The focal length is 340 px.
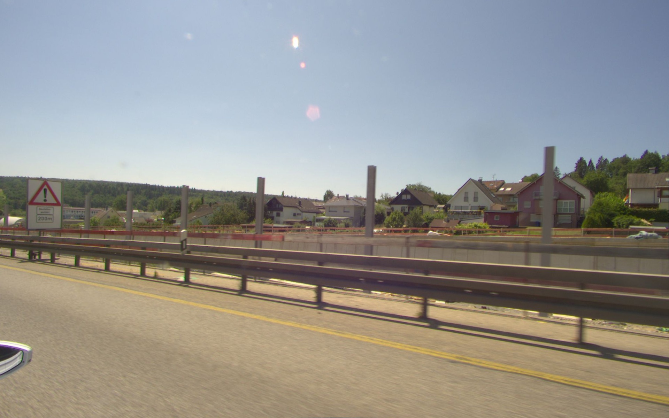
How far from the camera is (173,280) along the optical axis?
333 inches

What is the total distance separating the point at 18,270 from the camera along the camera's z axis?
33.2 ft

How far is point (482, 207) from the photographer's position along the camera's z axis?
248 ft

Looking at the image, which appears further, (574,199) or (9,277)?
(574,199)

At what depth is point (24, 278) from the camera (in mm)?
8779

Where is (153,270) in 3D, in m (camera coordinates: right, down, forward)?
(-5.46, 1.60, 10.27)

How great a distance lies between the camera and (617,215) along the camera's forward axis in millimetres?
55757

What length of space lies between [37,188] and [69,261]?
12.0 ft

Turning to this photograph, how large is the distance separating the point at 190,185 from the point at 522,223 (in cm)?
6939

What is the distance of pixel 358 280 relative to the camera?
34.7 meters

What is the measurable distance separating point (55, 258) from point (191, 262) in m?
8.53

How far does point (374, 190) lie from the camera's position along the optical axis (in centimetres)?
1137

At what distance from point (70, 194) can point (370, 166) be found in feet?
42.5

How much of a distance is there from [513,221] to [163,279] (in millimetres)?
64181

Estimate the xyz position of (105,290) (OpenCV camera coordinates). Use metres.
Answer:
(-4.92, 1.55, 7.35)

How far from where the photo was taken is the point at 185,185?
16503 mm

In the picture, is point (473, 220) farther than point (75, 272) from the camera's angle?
Yes

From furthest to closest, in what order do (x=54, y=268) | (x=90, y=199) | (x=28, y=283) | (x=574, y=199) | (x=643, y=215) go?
(x=574, y=199)
(x=643, y=215)
(x=90, y=199)
(x=54, y=268)
(x=28, y=283)

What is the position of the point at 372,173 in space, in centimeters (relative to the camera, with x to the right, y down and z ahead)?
(124, -132, 1121)

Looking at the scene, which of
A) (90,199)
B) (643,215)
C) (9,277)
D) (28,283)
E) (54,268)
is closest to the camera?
(28,283)

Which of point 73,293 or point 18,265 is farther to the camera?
point 18,265

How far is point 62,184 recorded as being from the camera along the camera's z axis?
14.6 metres

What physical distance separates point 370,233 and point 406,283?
2229 cm
